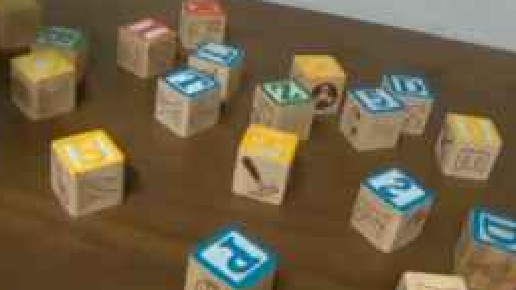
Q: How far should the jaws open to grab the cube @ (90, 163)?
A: ~4.3 centimetres
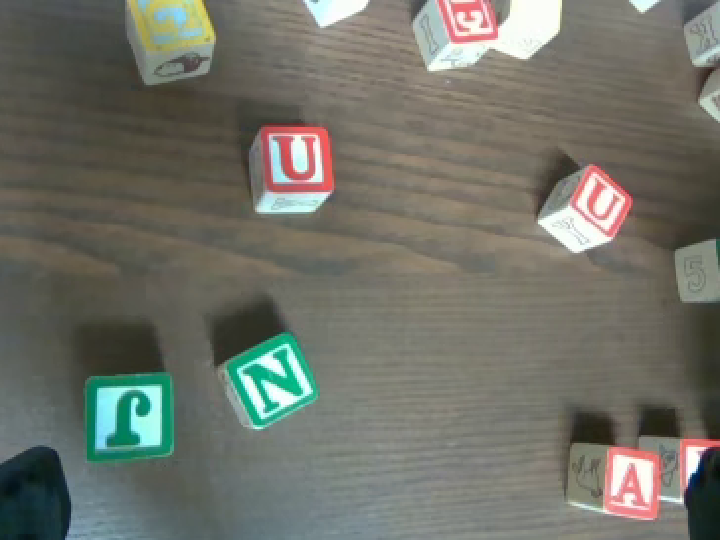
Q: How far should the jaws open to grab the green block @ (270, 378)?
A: ~3.2 centimetres
